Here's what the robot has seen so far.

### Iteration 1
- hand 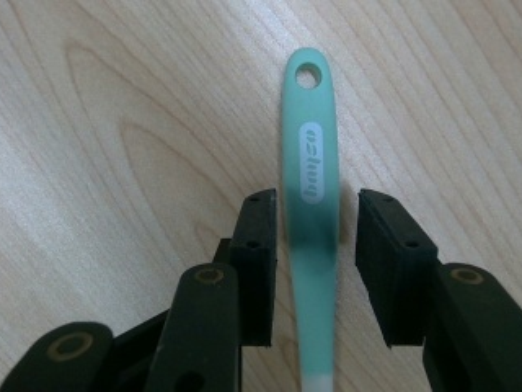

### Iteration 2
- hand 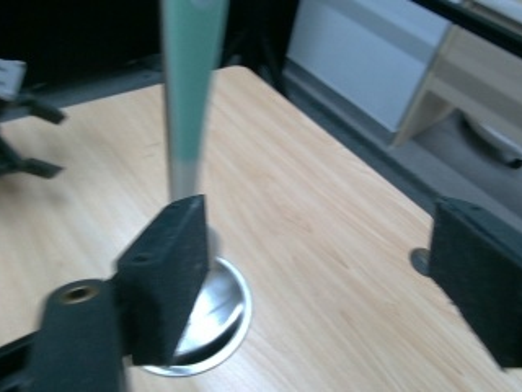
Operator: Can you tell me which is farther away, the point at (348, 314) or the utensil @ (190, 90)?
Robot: The point at (348, 314)
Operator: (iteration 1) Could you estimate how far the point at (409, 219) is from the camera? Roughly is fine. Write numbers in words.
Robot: Three inches
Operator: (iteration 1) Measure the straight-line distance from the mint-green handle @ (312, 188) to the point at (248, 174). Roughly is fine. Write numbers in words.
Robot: One inch
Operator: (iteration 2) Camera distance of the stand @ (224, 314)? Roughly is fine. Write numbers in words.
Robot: Sixteen inches
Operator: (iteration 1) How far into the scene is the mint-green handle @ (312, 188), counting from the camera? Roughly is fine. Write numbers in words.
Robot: Four inches
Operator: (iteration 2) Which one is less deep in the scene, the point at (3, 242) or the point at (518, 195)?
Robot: The point at (3, 242)
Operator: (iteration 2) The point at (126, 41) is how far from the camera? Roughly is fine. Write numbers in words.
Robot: Sixty-five inches
